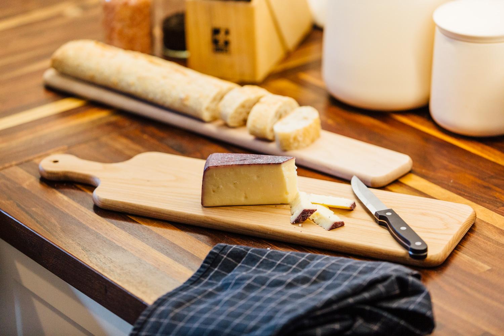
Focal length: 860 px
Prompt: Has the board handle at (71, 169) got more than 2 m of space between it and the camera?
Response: nope

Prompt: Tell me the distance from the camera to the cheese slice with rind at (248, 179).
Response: 0.944 m

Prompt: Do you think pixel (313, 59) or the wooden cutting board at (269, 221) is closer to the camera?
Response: the wooden cutting board at (269, 221)

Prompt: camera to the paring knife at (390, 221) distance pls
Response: 0.907 m

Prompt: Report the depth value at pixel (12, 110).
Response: 1.247 m

